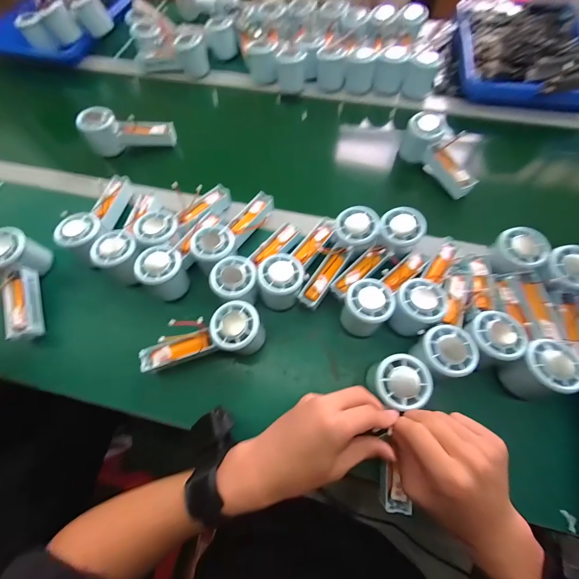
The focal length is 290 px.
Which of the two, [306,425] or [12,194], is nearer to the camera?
[306,425]

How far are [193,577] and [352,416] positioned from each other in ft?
0.682

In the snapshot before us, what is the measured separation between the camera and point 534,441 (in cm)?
32.6

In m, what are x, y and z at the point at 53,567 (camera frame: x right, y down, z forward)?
(-0.189, 0.223, 0.228)

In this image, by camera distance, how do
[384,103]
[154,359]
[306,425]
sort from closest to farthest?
[306,425] → [154,359] → [384,103]

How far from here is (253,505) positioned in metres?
0.242

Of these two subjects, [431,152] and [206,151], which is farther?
[206,151]

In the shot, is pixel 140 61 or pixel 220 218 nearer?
pixel 220 218

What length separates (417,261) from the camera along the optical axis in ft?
1.284

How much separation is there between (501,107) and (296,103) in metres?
0.432

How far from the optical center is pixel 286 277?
355mm

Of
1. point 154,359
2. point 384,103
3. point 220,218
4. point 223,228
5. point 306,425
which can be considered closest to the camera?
point 306,425

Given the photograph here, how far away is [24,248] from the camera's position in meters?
0.397

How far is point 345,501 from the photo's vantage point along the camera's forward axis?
415 millimetres

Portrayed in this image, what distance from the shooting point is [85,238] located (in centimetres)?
39.5

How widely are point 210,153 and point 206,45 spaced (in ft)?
0.747

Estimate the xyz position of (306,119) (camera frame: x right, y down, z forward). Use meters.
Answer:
(0.039, -0.390, 0.653)

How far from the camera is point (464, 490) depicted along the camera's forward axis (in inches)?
8.71

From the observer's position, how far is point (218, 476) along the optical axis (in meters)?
0.259

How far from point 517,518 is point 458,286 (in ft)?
0.775

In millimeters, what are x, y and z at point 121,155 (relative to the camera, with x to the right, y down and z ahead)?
(-329, -262, 559)

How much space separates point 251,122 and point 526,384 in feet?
2.282

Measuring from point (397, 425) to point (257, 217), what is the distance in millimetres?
319
